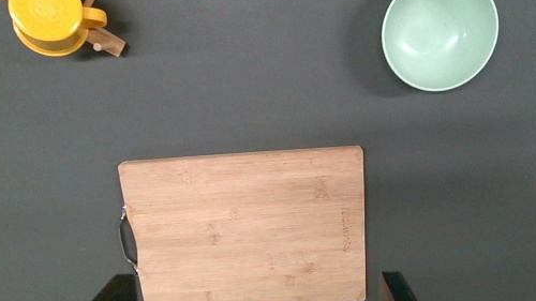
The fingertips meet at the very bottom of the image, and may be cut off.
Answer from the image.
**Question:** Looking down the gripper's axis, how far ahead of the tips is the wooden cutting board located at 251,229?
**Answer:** Approx. 412 mm.

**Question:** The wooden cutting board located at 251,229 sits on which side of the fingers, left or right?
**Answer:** Left.

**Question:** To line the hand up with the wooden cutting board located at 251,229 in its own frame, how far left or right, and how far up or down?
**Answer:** Left 39 mm and down 96 mm.

